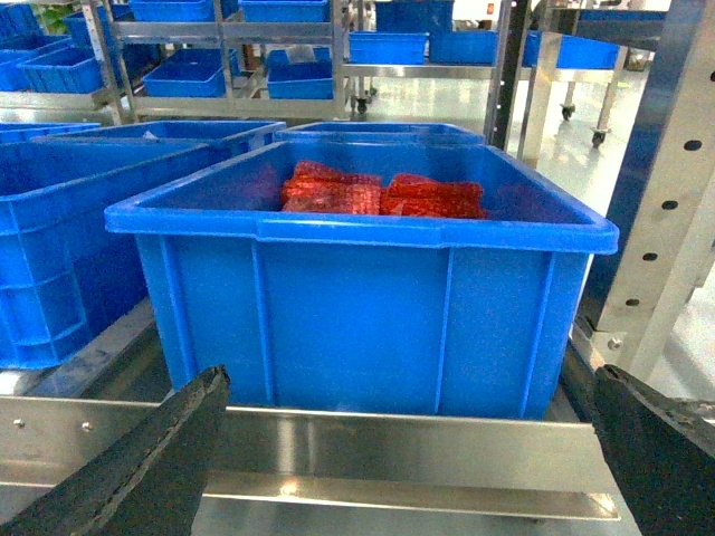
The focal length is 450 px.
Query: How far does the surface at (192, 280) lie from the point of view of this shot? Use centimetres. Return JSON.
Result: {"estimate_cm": 33.6}
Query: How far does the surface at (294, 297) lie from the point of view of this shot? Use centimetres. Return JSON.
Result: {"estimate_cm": 33.0}
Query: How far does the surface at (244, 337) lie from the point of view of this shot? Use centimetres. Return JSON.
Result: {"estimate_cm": 35.3}
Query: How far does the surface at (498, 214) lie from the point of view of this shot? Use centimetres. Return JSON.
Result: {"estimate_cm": 57.3}
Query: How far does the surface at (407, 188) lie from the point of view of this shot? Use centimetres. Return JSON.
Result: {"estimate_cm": 65.8}
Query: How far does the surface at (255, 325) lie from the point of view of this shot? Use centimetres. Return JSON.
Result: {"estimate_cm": 34.7}
